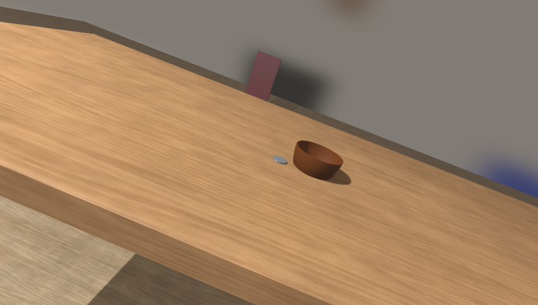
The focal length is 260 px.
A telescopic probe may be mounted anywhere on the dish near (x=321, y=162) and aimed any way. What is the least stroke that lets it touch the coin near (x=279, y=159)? 10 mm
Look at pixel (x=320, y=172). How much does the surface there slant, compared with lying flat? 77°
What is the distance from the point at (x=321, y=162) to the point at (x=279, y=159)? 56 mm
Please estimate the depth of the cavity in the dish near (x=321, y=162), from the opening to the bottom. 21 mm
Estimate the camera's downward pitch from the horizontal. 21°
